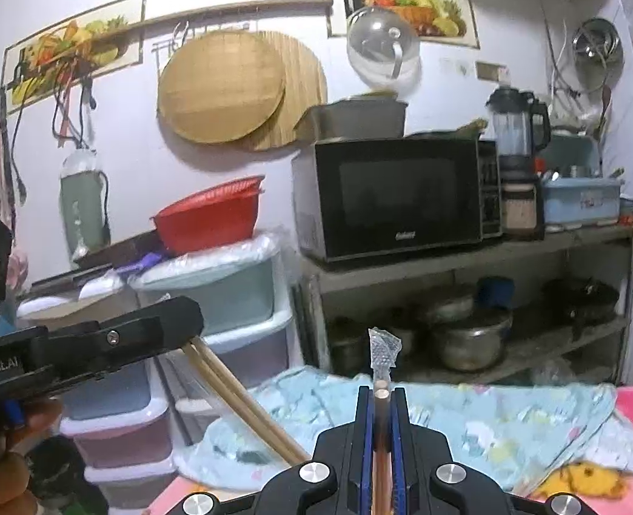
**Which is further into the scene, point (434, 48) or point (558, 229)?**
point (434, 48)

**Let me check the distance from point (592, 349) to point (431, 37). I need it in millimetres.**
1368 mm

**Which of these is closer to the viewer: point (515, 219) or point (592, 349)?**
point (515, 219)

